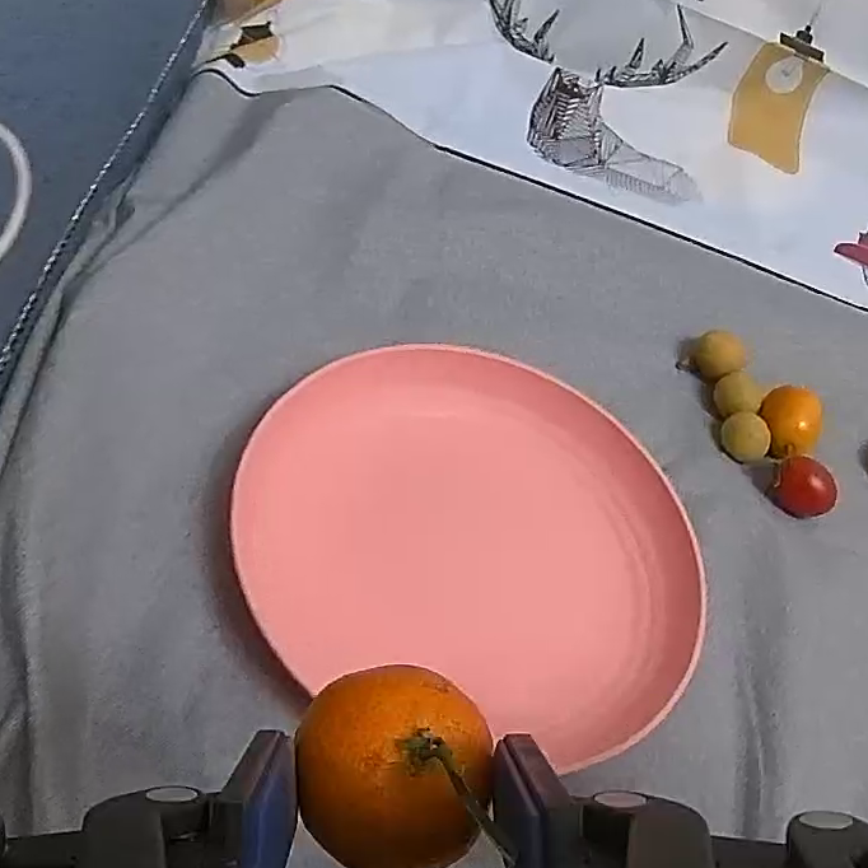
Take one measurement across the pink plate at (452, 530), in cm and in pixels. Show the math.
Physical span: about 20.2 cm
Opposite edges: (235, 471), (706, 617)
Apparent span = sqrt((706 - 235)^2 + (617 - 471)^2) = 493 px
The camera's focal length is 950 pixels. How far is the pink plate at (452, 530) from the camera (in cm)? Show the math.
Distance = focal length * physical span / apparent span = 950 * 20.2 / 493 = 38.9 cm
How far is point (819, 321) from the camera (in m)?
0.555
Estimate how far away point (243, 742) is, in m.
0.322
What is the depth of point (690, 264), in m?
0.550
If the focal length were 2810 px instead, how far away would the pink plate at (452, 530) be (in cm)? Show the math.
Distance = focal length * physical span / apparent span = 2810 * 20.2 / 493 = 115.1 cm
